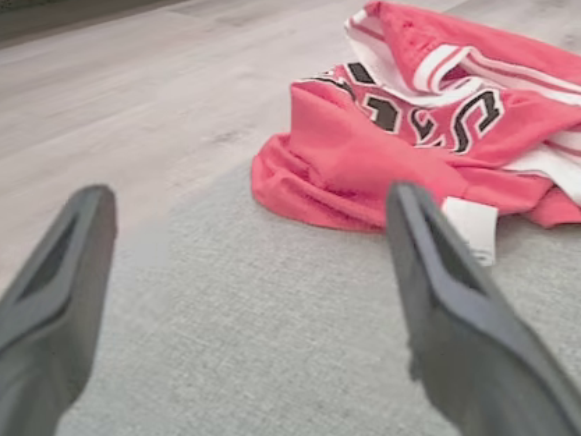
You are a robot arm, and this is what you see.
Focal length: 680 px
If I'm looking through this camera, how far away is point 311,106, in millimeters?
374 millimeters.
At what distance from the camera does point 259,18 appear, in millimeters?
2132 millimeters.
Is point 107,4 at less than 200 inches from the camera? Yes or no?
Yes.
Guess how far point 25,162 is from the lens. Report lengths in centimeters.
121.4 centimeters.
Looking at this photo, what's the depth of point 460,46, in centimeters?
40.8 centimeters.
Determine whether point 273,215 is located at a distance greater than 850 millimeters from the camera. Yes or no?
No.
